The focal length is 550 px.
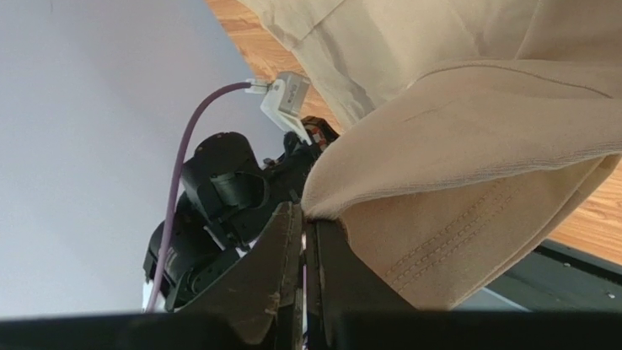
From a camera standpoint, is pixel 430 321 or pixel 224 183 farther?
pixel 224 183

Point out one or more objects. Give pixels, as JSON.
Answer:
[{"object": "cloth", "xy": [537, 30]}]

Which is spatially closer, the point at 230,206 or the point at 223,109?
the point at 230,206

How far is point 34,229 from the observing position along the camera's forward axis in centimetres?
86.7

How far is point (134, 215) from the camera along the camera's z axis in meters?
0.94

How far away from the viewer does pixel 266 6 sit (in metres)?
0.65

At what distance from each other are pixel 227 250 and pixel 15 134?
0.50m

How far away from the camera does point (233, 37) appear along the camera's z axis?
0.86 meters

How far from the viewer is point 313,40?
0.62 m

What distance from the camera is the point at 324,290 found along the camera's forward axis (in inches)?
3.30

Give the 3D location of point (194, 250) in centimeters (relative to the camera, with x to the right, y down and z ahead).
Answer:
(-11.2, 7.1, 52.5)

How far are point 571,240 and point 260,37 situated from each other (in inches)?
18.96

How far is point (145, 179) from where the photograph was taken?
3.050ft

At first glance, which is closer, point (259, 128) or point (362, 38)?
point (362, 38)

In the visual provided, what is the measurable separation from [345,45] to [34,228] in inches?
23.90

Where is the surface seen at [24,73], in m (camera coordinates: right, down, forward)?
(-0.438, -0.155, 0.818)

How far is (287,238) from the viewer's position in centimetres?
11.0

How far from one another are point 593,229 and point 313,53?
357 mm
